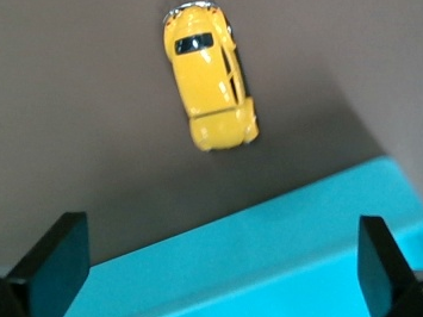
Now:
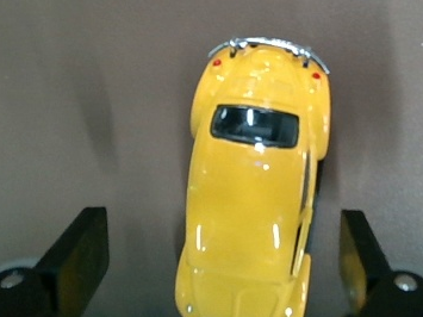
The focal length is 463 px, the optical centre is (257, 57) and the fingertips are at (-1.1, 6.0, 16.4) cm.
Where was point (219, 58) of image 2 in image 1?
[169, 21]
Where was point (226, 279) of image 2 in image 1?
[212, 119]
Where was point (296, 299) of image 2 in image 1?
[249, 119]
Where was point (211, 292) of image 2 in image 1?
[208, 129]
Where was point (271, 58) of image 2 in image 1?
[191, 12]
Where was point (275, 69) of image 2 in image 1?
[195, 16]
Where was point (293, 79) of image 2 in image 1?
[204, 17]
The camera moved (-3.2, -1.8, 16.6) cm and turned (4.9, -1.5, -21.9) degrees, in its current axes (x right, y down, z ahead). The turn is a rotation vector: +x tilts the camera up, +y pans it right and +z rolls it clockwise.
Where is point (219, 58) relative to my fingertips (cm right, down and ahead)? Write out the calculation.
In image 1: (169, 21)
Lens distortion: small
Corrected for the turn = (169, 21) rotated by (-4.9, 1.5, 21.9) degrees = (194, 32)
Disparity in y = 32 - 58 = -26 px
Pixels from centre = 32 - 57 = -25 px
Depth = (focal length × move down - pixels from centre × move ahead) / disparity = (463 × (-1.8) - (-25) × 16.6) / (-26) = (-833.4 - (-415)) / (-26) = -418.4 / (-26) = 16.1 cm
Right of the camera = (x - centre x) × depth / focal length = (219 - 257) × 16.1 / 463 = -1.3 cm
Down from the camera = (y - centre y) × depth / focal length = (58 - 57) × 16.1 / 463 = 0.0 cm
From the fingertips = (right, down, depth) - fingertips = (-1.3, 0.0, 16.1) - (-1.1, 6.0, 16.4) = (-0.2, -6.0, -0.3) cm
Would closing now pinch that exact spot? no
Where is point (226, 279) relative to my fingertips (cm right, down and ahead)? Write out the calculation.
In image 1: (212, 119)
Lens distortion: small
Corrected for the turn = (212, 119) rotated by (-4.9, 1.5, 21.9) degrees = (196, 139)
Disparity in y = 139 - 279 = -140 px
Pixels from centre = 139 - 57 = 82 px
Depth = (focal length × move down - pixels from centre × move ahead) / disparity = (463 × (-1.8) - 82 × 16.6) / (-140) = (-833.4 - 1361.2) / (-140) = -2194.6 / (-140) = 15.7 cm
Right of the camera = (x - centre x) × depth / focal length = (226 - 257) × 15.7 / 463 = -1.1 cm
Down from the camera = (y - centre y) × depth / focal length = (279 - 57) × 15.7 / 463 = 7.5 cm
From the fingertips = (right, down, depth) - fingertips = (-1.1, 7.5, 15.7) - (-1.1, 6.0, 16.4) = (0.0, 1.5, -0.7) cm
Would closing now pinch that exact spot? maybe
